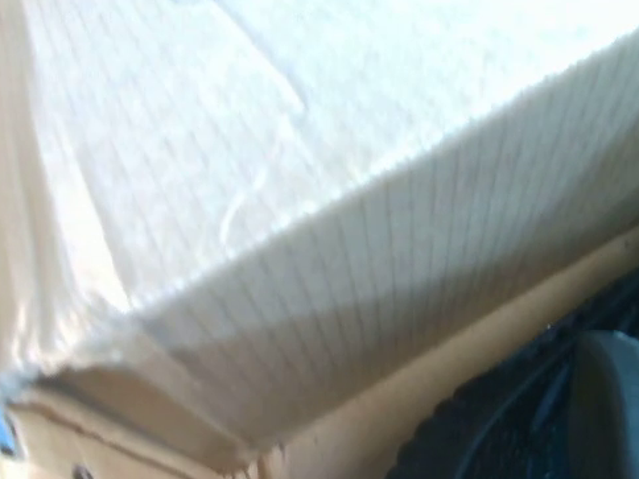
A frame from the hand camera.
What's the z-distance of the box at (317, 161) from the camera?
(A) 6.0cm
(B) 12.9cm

B

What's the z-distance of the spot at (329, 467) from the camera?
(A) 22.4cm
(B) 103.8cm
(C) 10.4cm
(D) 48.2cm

A

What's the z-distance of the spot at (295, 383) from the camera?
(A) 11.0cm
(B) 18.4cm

B

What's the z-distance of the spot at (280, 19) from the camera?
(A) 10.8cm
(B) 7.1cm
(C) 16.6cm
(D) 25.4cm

C

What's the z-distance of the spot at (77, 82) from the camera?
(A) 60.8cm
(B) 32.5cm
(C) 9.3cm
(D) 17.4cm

D

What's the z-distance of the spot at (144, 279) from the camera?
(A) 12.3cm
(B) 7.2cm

A

